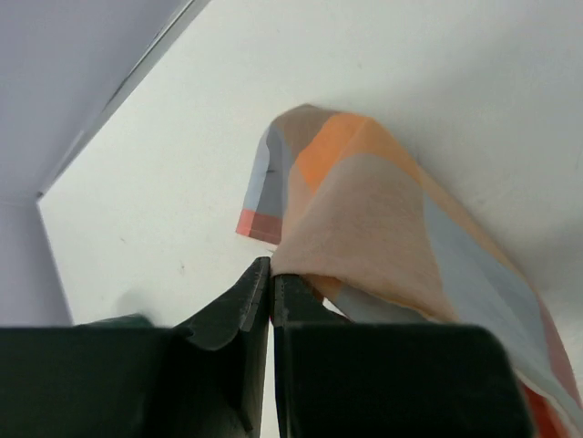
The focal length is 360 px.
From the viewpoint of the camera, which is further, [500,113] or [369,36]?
[369,36]

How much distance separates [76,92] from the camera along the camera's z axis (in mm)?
559

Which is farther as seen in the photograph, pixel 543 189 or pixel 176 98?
pixel 176 98

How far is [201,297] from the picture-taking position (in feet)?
1.509

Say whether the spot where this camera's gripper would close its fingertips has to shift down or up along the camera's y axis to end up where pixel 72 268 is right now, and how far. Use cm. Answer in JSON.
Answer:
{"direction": "down", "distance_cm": 5.8}

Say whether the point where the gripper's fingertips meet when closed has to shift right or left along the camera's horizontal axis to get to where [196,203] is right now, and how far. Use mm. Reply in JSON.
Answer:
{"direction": "left", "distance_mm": 115}

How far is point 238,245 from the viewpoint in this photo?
17.08 inches

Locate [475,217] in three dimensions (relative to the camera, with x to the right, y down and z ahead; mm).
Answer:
(166, -6, 313)

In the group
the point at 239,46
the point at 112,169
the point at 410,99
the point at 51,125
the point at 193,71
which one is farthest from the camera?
the point at 51,125

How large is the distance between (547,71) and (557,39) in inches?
1.01

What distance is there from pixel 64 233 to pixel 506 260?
0.652 m

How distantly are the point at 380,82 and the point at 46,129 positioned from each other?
1.835 feet

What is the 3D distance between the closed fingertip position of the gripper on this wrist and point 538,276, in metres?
0.257

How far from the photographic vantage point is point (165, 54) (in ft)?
1.667

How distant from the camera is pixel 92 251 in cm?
57.2

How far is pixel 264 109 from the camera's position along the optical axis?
0.422 metres

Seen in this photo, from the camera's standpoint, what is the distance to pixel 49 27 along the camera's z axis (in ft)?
1.487

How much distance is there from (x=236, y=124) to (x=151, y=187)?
0.165m

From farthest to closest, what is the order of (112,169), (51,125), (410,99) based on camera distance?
(51,125) → (112,169) → (410,99)

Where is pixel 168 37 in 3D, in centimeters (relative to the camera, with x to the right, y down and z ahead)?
(-17.1, -26.8, 50.6)

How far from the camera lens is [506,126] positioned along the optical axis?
11.96 inches

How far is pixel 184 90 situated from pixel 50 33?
18.3 cm

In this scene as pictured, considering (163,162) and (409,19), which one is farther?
(163,162)

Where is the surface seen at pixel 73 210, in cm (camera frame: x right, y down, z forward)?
(-36.6, -2.4, 60.1)

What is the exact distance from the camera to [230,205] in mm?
441

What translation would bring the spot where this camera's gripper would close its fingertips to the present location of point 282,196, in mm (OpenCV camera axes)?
(0, -47, 234)

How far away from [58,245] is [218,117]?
15.52 inches
